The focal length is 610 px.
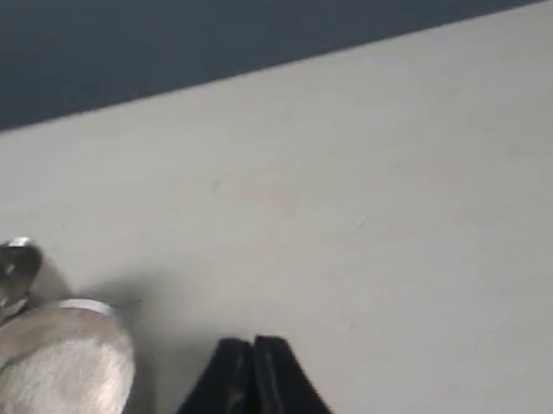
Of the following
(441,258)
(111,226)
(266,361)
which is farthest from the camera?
(111,226)

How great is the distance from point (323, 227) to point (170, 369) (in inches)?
6.79

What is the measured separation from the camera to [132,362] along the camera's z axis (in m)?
0.41

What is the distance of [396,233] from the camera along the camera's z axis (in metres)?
0.50

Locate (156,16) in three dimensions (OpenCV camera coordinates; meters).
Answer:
(-0.170, -0.270, 0.877)

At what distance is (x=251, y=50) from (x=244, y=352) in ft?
2.85

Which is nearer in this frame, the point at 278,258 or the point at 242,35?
the point at 278,258

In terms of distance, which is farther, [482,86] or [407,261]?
[482,86]

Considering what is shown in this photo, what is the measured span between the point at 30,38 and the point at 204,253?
0.53 m

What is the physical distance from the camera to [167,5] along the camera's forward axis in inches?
34.22

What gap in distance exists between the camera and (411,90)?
0.63 m

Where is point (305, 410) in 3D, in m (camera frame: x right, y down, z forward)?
(0.004, 0.029, 0.088)

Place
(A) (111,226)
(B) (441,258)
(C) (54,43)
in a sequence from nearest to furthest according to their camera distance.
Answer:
(B) (441,258), (A) (111,226), (C) (54,43)

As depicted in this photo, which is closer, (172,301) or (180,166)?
(172,301)

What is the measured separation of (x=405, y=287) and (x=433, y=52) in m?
0.32

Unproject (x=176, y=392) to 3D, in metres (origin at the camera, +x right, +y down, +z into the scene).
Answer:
(-0.071, 0.133, 0.437)

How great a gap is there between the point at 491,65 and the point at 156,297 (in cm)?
40.6

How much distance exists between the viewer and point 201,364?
449mm

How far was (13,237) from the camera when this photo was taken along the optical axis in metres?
0.60

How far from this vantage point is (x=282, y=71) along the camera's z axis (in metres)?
0.71

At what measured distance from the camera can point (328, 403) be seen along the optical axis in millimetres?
407

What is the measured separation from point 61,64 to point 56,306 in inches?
22.56

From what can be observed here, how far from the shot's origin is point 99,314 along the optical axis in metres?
0.42
